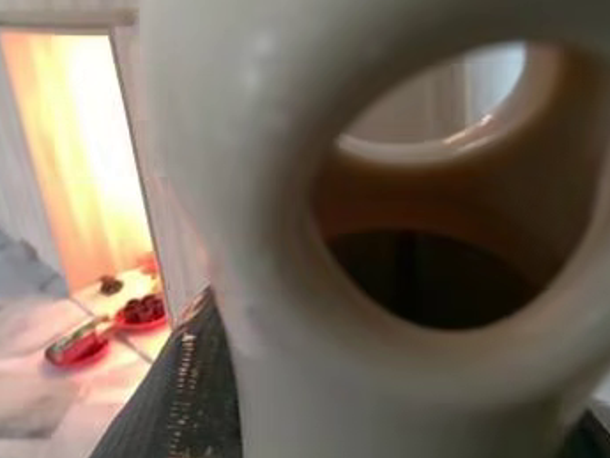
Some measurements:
depth of pixel (280, 6) -> Pixel (280, 6) sits about 5.8 cm away.
What's the camera depth reading for pixel (237, 133)? -> Its depth is about 5.7 cm.
Estimate how far from the lens pixel (289, 160) is. -> 5.5 cm.
Looking at this photo, what's the depth of pixel (209, 450)? -> Close to 5.9 cm.
